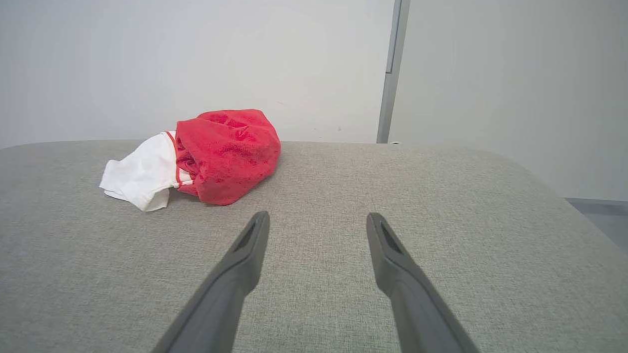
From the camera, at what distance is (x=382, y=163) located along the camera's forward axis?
1.218 feet

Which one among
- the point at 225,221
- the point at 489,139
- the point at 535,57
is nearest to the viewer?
the point at 225,221

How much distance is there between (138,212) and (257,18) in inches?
18.33

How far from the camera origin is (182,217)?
0.261m

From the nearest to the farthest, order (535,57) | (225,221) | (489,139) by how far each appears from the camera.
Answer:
(225,221), (535,57), (489,139)

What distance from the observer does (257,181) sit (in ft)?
0.961

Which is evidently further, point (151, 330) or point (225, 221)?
point (225, 221)

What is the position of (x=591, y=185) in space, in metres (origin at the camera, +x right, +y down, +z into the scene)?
(0.818, 0.027, 0.689)

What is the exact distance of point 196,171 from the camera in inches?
10.15

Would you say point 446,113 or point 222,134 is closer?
point 222,134

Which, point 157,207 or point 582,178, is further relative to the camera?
point 582,178

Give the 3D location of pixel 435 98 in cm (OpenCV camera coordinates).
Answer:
(29.9, -19.3, 60.4)

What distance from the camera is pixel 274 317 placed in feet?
0.593

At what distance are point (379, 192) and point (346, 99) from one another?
0.367 metres

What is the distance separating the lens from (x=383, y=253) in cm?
8.1

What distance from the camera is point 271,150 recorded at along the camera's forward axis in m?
0.309

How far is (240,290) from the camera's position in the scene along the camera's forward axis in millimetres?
80

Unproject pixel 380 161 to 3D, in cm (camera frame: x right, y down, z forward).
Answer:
(10.1, -2.2, 37.4)

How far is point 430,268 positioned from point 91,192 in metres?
0.395

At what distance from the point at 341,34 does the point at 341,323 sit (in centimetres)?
54.8

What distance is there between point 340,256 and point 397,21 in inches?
20.68

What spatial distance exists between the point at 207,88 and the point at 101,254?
1.598 feet

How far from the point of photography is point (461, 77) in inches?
22.66
